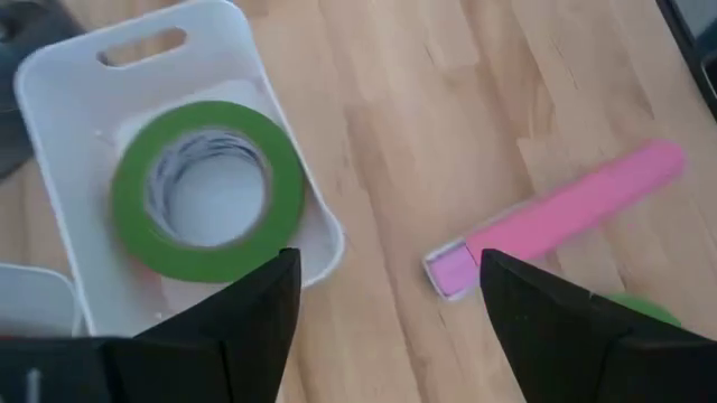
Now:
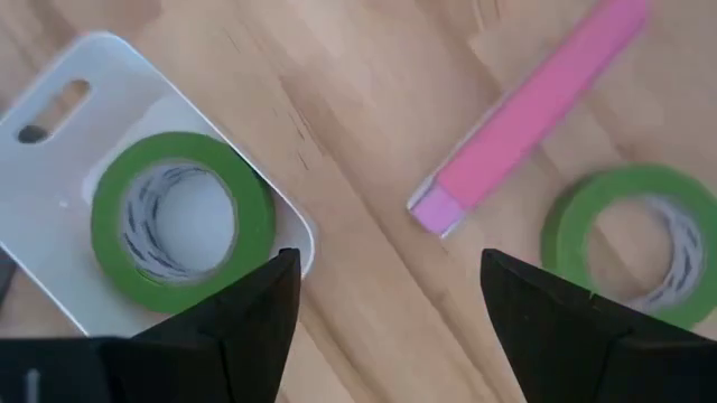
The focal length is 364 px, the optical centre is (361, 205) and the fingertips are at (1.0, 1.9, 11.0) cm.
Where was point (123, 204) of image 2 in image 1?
[163, 151]
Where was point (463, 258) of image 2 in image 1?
[457, 334]
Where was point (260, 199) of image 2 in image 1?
[296, 196]
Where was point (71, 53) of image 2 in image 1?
[192, 5]
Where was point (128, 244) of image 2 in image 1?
[148, 189]
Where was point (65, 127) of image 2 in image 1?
[141, 65]
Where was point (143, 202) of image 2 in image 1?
[179, 158]
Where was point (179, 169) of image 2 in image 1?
[228, 142]
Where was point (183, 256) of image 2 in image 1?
[185, 227]
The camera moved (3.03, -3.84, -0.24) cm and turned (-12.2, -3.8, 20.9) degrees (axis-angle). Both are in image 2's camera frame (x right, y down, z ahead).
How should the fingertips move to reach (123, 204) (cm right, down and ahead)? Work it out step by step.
Match in image 1: (163, 151)
Lens distortion: small
With the camera's turn undone = (163, 151) rotated by (12.2, 3.8, -20.9) degrees = (167, 145)
Parallax in y = 145 - 204 = -59 px
Pixels from centre = 145 - 205 = -60 px
Depth = (focal length × move down - pixels from centre × move ahead) / parallax = (364 × (-3.84) - (-60) × (-0.24)) / (-59) = (-1397.76 - 14.4) / (-59) = -1412.16 / (-59) = 23.9 cm
Right of the camera ≈ -15.8 cm
Down from the camera ≈ -0.1 cm
Offset = (right, down, depth) - fingertips = (-15.8, -0.1, 23.9) - (1.0, 1.9, 11.0) = (-16.8, -2.0, 12.9) cm
Would closing now pinch that exact spot? no
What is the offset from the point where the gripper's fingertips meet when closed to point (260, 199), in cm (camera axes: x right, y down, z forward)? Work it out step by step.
Match in image 1: (296, 196)
Lens distortion: small
With the camera's turn undone = (296, 196) rotated by (12.2, 3.8, -20.9) degrees = (306, 139)
Parallax in y = 139 - 199 = -60 px
Pixels from centre = 139 - 205 = -66 px
Depth = (focal length × move down - pixels from centre × move ahead) / parallax = (364 × (-3.84) - (-66) × (-0.24)) / (-60) = (-1397.76 - 15.84) / (-60) = -1413.6 / (-60) = 23.6 cm
Right of the camera = (x - centre x) × depth / focal length = (260 - 361) × 23.6 / 364 = -6.5 cm
Down from the camera = (y - centre y) × depth / focal length = (199 - 205) × 23.6 / 364 = -0.4 cm
Offset = (right, down, depth) - fingertips = (-6.5, -0.4, 23.6) - (1.0, 1.9, 11.0) = (-7.5, -2.3, 12.6) cm
Would closing now pinch that exact spot? no
